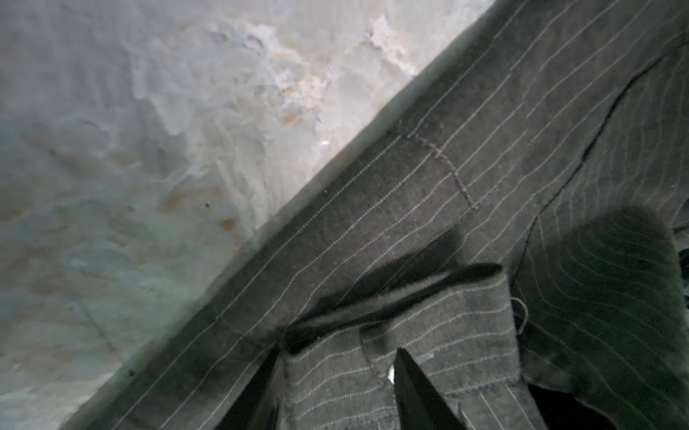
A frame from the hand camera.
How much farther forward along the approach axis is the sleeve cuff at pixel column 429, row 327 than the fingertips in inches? 0.4 in
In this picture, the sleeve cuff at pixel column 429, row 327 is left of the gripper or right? right
